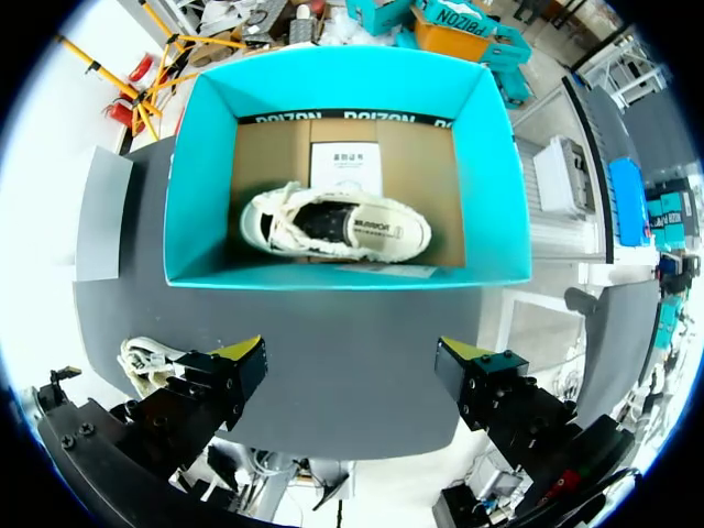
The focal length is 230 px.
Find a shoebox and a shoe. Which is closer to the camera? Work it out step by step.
Shoebox: pixel (253, 129), depth ~ 33.8 cm
Shoe: pixel (338, 222), depth ~ 28.3 cm
Comparison: 28.3 < 33.8
Answer: shoe
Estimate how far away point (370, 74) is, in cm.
24.0
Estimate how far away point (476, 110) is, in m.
0.246
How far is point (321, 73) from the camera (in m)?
0.237
